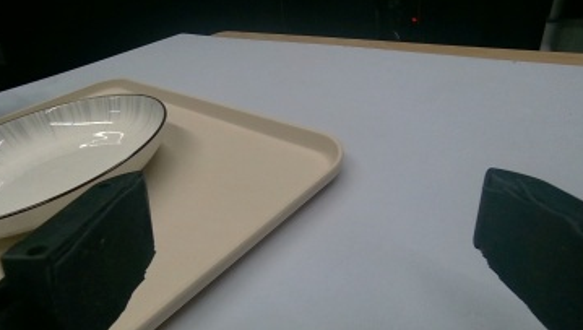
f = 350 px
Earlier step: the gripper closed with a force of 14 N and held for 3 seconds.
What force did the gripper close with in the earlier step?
14 N
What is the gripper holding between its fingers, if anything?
Nothing
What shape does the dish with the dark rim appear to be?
The dish looks like a shallow oval.
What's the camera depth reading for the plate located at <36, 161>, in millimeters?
approximately 297 millimeters
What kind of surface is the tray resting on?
The tray is resting on a flat, pale tabletop.
